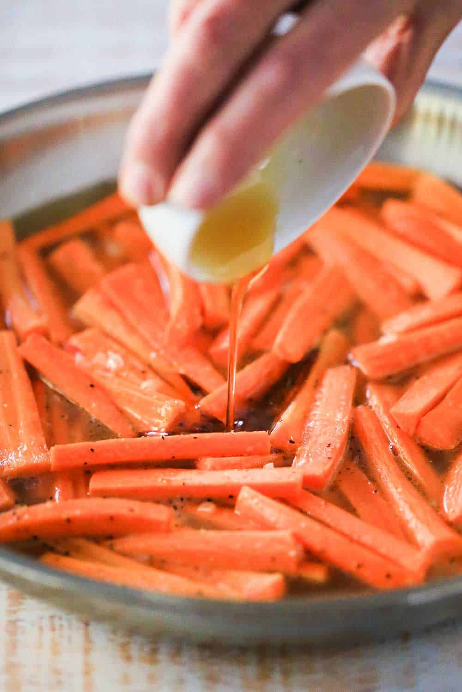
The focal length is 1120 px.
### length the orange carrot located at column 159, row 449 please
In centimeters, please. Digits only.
7.3

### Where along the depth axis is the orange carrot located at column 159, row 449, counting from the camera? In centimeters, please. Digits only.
37.9

